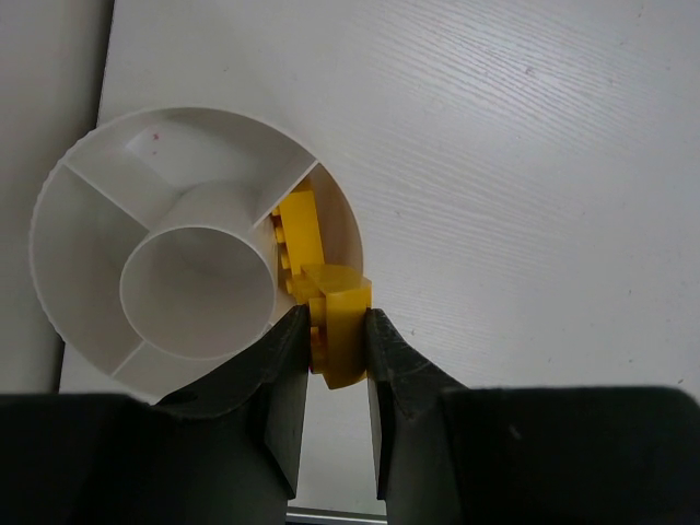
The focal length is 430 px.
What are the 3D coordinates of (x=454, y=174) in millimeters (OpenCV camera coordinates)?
(70, -65, 297)

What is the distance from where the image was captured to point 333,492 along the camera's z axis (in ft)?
1.270

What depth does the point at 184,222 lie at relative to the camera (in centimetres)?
16.7

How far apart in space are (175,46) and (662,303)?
424mm

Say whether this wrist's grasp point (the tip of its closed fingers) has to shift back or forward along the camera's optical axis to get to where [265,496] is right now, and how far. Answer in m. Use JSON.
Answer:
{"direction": "back", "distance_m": 0.071}

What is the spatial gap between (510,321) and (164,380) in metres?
0.261

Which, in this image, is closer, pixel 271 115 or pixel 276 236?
pixel 276 236

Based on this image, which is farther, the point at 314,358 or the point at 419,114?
the point at 419,114

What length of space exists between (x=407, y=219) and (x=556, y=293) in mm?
146

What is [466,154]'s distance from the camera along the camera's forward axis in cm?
29.3

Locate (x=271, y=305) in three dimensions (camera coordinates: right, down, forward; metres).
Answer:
(-0.035, 0.016, 0.183)

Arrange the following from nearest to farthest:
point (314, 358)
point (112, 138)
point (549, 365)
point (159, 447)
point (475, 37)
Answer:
1. point (159, 447)
2. point (314, 358)
3. point (112, 138)
4. point (475, 37)
5. point (549, 365)

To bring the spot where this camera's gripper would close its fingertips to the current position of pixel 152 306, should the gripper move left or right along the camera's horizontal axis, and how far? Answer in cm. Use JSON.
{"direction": "left", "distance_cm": 8.4}

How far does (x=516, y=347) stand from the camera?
1.184ft

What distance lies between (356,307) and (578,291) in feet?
0.927

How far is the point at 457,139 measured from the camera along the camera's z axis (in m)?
0.288

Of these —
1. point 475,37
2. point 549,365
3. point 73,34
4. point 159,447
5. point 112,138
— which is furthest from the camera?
point 549,365

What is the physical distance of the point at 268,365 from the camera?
92mm

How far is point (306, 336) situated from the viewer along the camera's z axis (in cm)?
13.7

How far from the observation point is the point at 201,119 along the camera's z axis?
0.226 meters

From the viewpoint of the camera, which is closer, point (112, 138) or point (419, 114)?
point (112, 138)

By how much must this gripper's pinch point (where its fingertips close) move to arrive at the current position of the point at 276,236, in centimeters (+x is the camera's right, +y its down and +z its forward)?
(-3.6, -3.4, 8.4)

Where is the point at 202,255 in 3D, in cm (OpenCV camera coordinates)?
(-9.5, -0.8, 26.9)

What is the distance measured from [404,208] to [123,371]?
0.197m

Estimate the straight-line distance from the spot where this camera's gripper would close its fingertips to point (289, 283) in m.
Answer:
0.075

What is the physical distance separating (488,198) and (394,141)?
82mm

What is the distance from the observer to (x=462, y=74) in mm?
273
